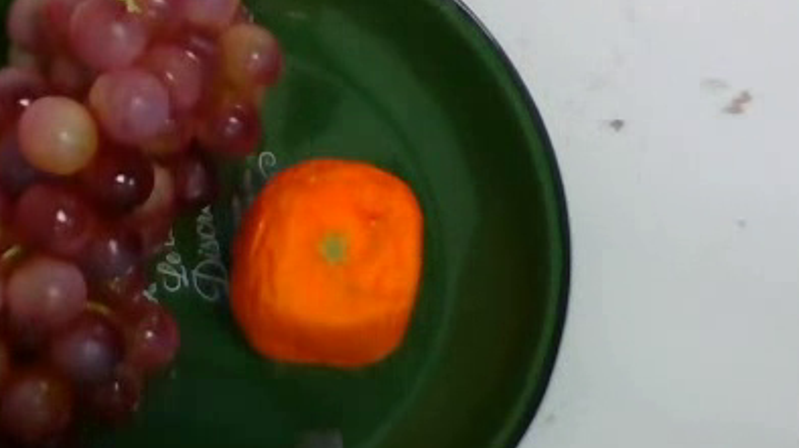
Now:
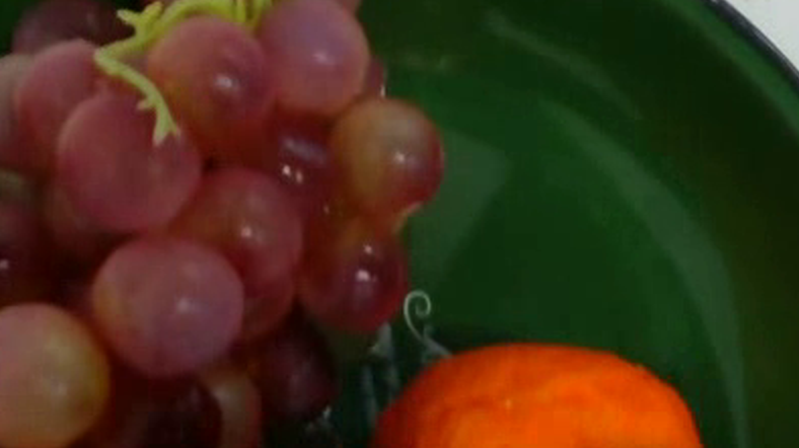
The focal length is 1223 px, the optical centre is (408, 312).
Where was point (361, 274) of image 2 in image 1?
[233, 119]
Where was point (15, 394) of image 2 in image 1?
[51, 136]
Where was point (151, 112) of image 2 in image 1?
[124, 1]
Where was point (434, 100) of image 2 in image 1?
[280, 41]
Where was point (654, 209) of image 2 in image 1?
[409, 110]
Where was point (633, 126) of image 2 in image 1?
[397, 60]
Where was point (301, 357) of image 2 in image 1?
[196, 168]
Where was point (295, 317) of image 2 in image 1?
[194, 146]
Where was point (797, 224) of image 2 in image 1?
[487, 115]
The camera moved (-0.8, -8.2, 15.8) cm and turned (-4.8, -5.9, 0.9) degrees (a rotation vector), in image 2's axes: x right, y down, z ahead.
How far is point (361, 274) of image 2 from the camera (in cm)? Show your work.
Match in image 1: (233, 119)
Lens distortion: small
Without the rotation = (233, 119) rotated by (4.8, 5.9, -0.9) degrees = (354, 16)
Disparity in y = 16 − 274 = -258 px
Pixels from centre = 16 − 312 = -296 px
Depth = (focal length × move down − pixels from centre × move ahead) ÷ disparity = (1223 × (-8.2) − (-296) × 15.8) ÷ (-258) = (-10028.6 − (-4676.8)) ÷ (-258) = -5351.8 ÷ (-258) = 20.7 cm
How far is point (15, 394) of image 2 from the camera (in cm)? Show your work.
Match in image 1: (51, 136)
Lens distortion: small
Without the rotation = (51, 136) rotated by (4.8, 5.9, -0.9) degrees = (176, 40)
Disparity in y = 40 − 394 = -354 px
Pixels from centre = 40 − 312 = -272 px
Depth = (focal length × move down − pixels from centre × move ahead) ÷ disparity = (1223 × (-8.2) − (-272) × 15.8) ÷ (-354) = (-10028.6 − (-4297.6)) ÷ (-354) = -5731 ÷ (-354) = 16.2 cm
